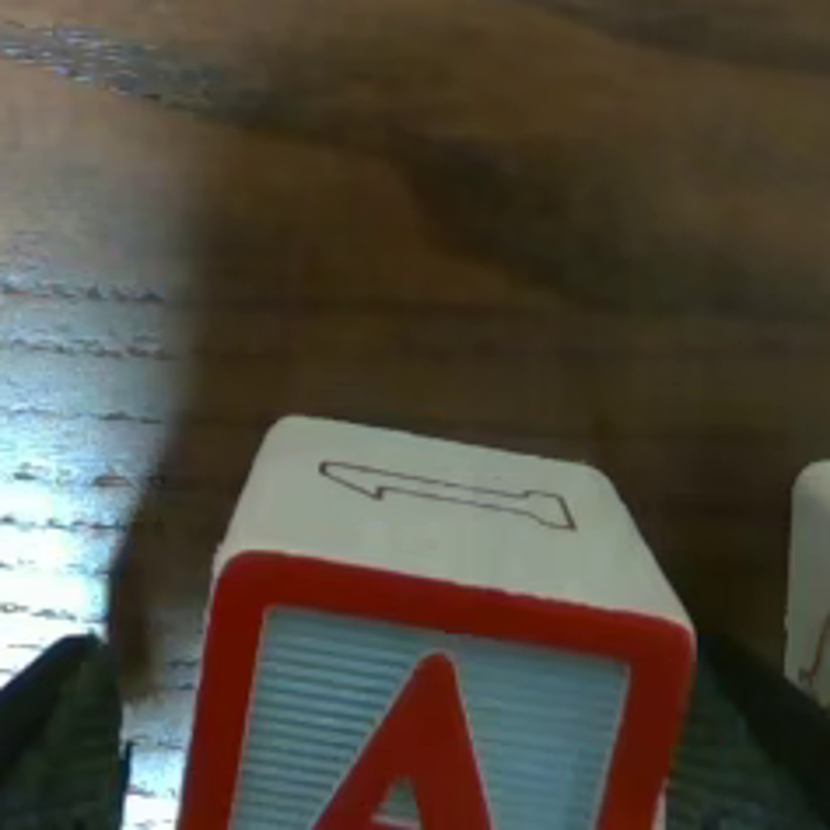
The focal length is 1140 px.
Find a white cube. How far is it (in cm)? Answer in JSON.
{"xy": [446, 639], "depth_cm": 7.1}
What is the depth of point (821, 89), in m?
0.093
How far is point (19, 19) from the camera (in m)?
0.093
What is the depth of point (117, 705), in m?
0.096
